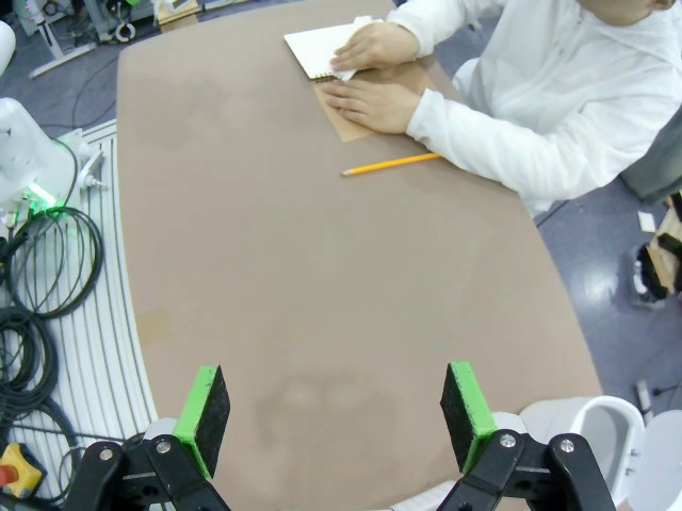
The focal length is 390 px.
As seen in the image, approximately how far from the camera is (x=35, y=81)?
1.667 metres

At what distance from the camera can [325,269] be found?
50.2 cm

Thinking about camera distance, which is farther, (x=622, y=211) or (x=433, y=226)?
(x=622, y=211)

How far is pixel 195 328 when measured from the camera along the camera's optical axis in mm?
464

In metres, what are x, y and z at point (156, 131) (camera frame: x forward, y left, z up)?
(0.558, 0.301, 0.218)

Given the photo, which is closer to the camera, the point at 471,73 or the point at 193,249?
the point at 193,249

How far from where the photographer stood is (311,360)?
463 mm

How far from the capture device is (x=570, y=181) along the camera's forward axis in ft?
1.632

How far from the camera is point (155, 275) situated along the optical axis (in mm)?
482

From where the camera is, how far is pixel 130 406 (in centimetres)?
54.5

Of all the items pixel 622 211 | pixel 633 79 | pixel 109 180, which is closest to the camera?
pixel 633 79

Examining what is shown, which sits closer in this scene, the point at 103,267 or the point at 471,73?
the point at 103,267

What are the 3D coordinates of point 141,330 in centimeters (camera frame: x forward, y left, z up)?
(45.6, 26.0, -8.6)

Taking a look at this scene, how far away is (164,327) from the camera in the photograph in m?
0.461

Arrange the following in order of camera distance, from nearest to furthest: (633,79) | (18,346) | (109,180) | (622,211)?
1. (633,79)
2. (18,346)
3. (109,180)
4. (622,211)

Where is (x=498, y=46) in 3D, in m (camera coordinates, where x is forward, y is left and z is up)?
(0.570, -0.279, 0.387)

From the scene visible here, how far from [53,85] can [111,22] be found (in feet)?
1.650

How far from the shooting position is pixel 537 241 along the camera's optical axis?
0.542 metres

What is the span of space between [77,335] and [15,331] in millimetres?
155

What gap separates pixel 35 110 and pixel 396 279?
2.307m

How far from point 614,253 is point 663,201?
725 mm

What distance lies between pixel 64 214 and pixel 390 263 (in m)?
0.646

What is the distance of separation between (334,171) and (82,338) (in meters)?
0.523
